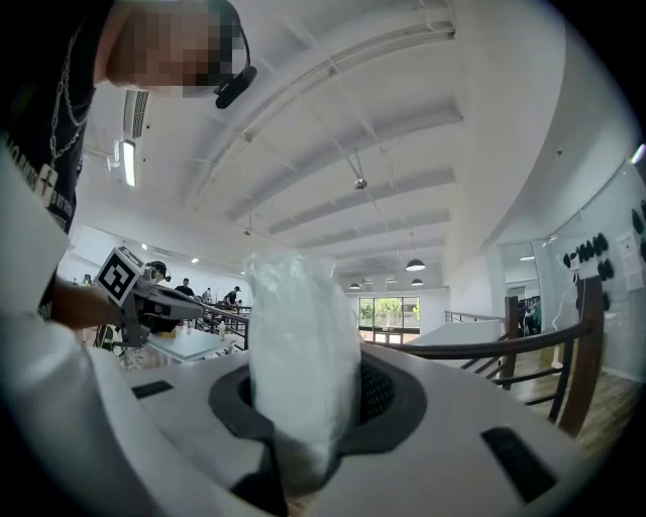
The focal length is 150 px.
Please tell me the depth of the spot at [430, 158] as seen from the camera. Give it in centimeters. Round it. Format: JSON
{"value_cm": 221}
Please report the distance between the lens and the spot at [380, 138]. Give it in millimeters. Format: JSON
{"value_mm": 1918}
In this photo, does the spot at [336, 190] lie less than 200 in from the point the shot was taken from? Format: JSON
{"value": true}
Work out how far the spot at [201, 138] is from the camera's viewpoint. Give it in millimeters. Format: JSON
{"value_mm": 1634}
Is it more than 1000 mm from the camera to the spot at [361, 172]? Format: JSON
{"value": true}
